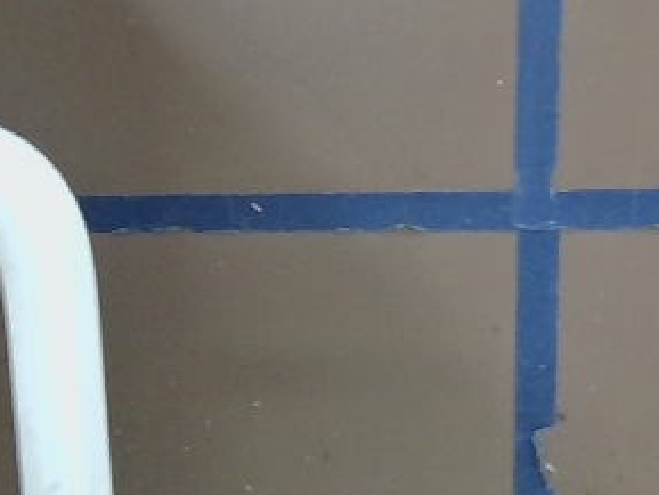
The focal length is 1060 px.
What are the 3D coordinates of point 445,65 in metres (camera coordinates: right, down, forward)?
(0.027, -0.044, 0.259)

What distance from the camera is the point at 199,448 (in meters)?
0.28

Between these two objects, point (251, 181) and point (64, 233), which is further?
point (251, 181)

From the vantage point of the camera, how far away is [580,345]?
26.7 centimetres

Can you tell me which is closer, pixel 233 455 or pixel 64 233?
pixel 64 233

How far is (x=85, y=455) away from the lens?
12.4 centimetres

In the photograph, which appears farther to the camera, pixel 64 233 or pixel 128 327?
pixel 128 327

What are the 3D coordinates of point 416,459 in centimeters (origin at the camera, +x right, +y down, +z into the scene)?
(2.2, 5.4, 27.5)

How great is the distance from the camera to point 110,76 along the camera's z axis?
265mm

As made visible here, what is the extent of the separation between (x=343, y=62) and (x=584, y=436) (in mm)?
109

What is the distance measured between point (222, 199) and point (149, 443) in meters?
0.07

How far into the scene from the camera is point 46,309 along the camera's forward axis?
0.389ft

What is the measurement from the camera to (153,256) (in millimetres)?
271

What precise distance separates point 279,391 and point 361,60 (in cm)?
8.6

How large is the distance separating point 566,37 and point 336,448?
0.378 ft

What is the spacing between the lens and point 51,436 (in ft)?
0.40

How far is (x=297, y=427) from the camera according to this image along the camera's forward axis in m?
0.28

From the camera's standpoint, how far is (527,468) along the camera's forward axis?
0.27 metres

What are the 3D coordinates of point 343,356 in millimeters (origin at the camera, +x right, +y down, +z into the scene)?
(3, 28, 272)

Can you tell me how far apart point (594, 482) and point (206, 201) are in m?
0.12
